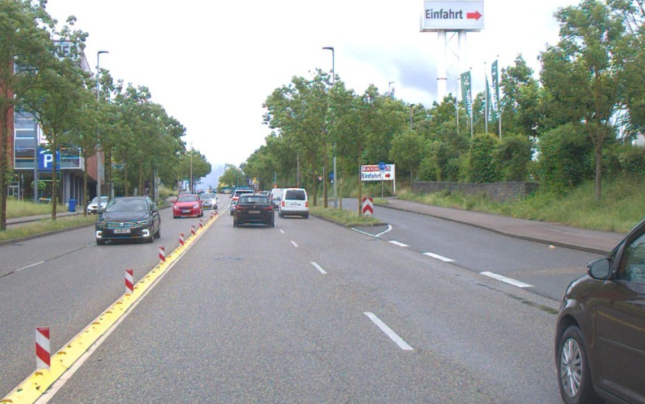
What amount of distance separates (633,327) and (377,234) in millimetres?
28550

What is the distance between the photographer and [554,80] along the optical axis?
36.3m

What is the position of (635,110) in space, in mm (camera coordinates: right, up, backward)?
(11283, 3170, -33976)

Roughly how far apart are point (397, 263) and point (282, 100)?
44286 millimetres

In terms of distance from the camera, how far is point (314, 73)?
214 ft

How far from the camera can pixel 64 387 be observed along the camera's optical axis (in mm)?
7216

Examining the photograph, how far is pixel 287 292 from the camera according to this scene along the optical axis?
14619 mm

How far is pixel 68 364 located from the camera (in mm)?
7924

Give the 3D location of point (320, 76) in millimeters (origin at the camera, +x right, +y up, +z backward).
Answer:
(-164, 8509, -65014)

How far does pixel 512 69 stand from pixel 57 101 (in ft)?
93.2

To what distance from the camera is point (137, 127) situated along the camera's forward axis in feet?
202

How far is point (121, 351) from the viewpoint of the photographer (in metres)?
8.96

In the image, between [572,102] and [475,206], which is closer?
[572,102]

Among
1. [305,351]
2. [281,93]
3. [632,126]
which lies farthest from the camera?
[281,93]

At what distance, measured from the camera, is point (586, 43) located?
35771mm

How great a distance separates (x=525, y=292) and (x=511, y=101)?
1743 inches

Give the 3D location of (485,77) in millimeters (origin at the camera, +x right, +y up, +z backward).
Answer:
(11686, 8537, -66751)

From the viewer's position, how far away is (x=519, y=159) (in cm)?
5242

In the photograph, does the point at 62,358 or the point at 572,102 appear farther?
the point at 572,102

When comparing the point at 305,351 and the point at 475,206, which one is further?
the point at 475,206

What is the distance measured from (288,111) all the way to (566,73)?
1210 inches

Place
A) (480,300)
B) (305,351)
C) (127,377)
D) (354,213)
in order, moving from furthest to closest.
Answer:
(354,213) → (480,300) → (305,351) → (127,377)

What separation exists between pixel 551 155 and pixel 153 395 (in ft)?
129
